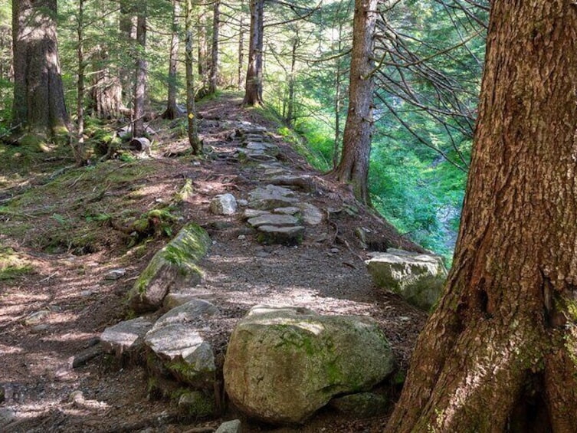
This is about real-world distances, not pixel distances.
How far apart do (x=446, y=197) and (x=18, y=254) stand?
1344 centimetres

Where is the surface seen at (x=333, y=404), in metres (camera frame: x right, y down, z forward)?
(0.28, 1.18, 2.70)

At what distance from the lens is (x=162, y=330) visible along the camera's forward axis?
3.66 metres

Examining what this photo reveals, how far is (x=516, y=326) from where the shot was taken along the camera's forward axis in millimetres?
2019

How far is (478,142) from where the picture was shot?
2.24m

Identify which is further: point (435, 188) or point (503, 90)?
point (435, 188)

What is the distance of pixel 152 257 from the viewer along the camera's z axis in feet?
18.6

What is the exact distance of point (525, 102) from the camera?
2.02 m

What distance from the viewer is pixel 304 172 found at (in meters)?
8.93

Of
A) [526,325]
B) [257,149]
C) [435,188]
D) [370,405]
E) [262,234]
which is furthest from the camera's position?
[435,188]

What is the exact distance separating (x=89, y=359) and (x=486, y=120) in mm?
3785

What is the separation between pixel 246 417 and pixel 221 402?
267 millimetres

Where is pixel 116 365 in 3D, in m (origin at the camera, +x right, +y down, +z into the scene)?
(-1.52, 1.31, 3.80)

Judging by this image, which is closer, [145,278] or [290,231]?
[145,278]

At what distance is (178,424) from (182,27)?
33.7 feet

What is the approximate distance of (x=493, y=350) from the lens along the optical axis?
78.9 inches

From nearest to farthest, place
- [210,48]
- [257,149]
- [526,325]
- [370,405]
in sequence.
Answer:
[526,325] → [370,405] → [257,149] → [210,48]

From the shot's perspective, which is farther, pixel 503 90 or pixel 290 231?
pixel 290 231

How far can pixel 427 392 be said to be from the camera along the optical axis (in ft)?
7.10

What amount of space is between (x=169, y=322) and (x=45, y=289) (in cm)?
257

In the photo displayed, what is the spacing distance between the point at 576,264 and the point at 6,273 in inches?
246

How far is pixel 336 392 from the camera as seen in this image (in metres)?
2.67

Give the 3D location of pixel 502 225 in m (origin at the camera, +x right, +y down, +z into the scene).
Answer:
(1.04, 0.04, 2.09)
